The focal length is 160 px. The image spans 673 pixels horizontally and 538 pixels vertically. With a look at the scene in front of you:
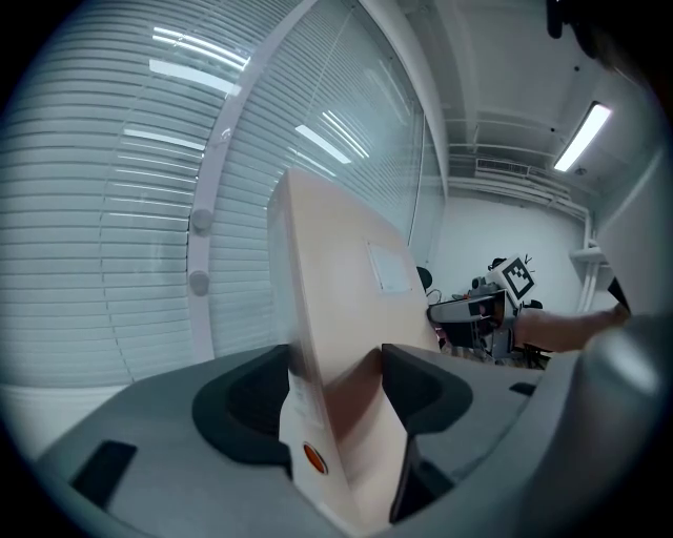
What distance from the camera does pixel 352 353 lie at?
91 mm

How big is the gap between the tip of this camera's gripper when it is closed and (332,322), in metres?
0.031

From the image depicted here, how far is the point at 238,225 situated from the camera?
261mm

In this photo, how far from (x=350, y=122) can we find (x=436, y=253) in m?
3.143

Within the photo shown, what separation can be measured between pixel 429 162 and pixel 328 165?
54.08 inches

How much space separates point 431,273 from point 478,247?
1.063 metres

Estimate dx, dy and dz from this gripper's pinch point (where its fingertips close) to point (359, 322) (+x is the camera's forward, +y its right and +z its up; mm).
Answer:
(-8, 8, 18)

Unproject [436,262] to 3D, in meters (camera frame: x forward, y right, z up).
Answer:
(2.841, 2.019, 0.141)

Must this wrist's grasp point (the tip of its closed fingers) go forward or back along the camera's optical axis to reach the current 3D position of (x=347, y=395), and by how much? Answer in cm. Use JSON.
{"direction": "back", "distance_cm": 3.1}

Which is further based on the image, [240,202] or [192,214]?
[240,202]

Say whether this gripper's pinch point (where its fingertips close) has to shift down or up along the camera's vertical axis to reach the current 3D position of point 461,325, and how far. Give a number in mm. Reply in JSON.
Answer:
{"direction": "down", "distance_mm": 45}

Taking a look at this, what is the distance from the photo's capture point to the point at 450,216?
270.6 cm

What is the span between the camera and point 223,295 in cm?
26.4

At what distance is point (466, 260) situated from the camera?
8.295ft

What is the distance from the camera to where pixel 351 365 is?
0.089 meters

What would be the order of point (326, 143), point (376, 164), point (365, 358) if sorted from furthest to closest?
1. point (376, 164)
2. point (326, 143)
3. point (365, 358)

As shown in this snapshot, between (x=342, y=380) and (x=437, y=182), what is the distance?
235.3cm

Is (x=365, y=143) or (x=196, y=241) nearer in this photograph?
(x=196, y=241)

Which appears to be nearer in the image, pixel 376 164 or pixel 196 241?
pixel 196 241

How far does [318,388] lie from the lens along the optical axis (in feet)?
0.236

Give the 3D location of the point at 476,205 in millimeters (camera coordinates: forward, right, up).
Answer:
(2391, 2789, 1260)

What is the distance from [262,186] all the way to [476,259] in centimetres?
353.0

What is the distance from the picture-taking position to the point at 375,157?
54.0 centimetres

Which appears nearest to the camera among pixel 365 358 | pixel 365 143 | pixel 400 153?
pixel 365 358

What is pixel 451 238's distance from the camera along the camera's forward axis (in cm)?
269.6

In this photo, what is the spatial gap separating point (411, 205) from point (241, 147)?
102.0 centimetres

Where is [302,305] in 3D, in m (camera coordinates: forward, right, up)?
(0.084, -0.018, -0.020)
